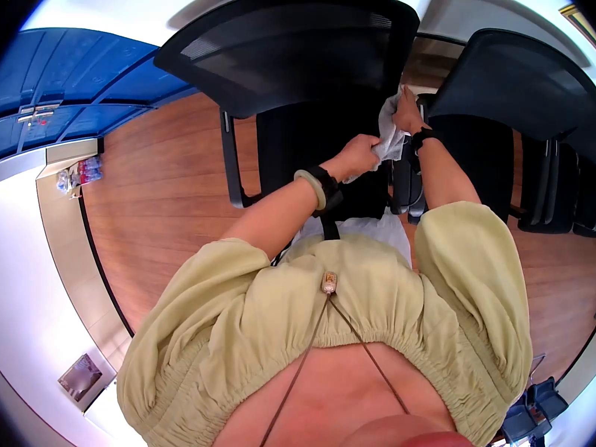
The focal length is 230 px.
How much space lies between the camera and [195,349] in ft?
0.508

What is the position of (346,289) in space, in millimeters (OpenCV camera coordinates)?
(48, 66, 219)

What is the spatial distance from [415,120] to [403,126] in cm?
3.6

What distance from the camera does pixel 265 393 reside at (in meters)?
0.130

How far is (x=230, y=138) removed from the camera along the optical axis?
66.3 centimetres

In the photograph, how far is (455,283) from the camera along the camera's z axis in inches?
6.99

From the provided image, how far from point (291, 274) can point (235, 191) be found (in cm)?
54.8

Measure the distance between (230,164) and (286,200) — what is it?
0.429 metres

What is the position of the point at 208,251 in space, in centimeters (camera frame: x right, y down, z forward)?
(-10.1, 3.1, 24.2)

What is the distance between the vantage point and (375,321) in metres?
0.178

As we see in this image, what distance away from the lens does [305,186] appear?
1.146 feet

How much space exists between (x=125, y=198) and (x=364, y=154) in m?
2.001

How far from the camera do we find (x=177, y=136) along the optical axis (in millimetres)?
1337

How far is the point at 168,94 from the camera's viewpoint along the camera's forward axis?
1.245m

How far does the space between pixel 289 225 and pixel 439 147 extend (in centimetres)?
29.8

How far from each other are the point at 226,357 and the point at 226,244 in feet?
0.453

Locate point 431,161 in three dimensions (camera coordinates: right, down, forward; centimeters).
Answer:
(22.7, -10.9, 33.5)

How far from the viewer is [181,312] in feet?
0.546
